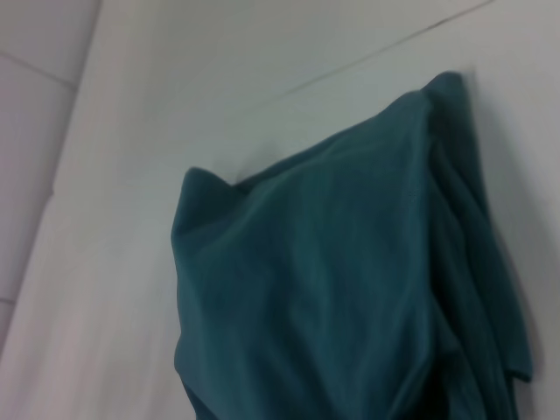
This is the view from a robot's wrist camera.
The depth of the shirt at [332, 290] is 287 millimeters.
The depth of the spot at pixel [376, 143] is 329 millimeters.
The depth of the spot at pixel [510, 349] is 252 millimeters.
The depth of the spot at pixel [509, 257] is 278 millimeters.
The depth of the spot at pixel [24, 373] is 693 millimeters.
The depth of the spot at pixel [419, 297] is 249 millimeters.
